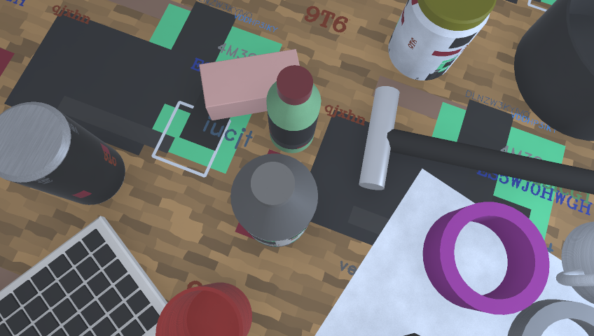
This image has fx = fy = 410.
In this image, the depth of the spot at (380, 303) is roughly 40.9 centimeters.
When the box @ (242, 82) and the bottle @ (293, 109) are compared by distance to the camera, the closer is the bottle.
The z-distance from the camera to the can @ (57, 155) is 31.2 centimeters.
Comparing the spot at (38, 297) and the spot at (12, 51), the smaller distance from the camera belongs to the spot at (38, 297).
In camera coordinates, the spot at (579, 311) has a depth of 39.0 centimeters.
